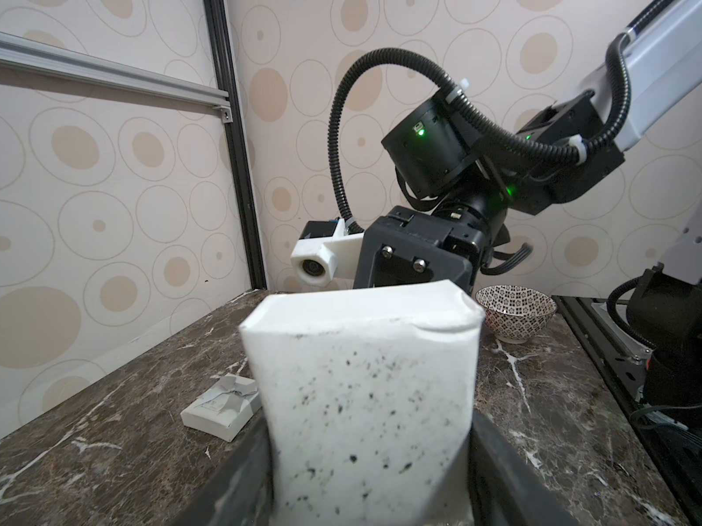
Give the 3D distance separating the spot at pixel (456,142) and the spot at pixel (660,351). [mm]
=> 312
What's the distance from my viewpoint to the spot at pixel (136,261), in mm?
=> 562
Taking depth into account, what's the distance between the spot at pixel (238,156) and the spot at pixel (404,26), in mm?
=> 450
